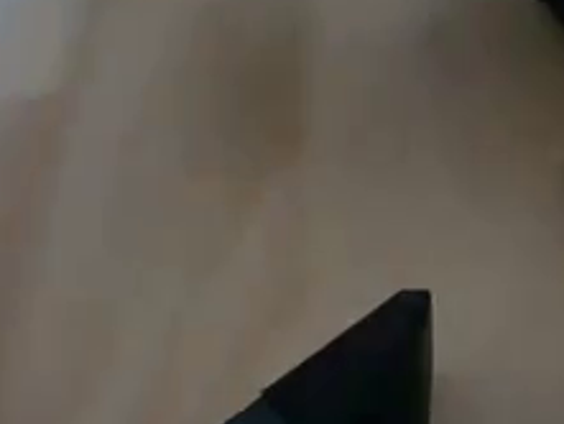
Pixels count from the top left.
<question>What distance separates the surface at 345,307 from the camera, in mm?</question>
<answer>122 mm</answer>
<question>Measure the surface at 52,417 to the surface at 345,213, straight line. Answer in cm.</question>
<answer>5.0 cm</answer>
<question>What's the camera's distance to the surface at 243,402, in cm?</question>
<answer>11.7 cm</answer>
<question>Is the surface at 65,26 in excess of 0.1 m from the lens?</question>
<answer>yes</answer>
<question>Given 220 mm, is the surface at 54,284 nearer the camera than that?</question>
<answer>yes</answer>
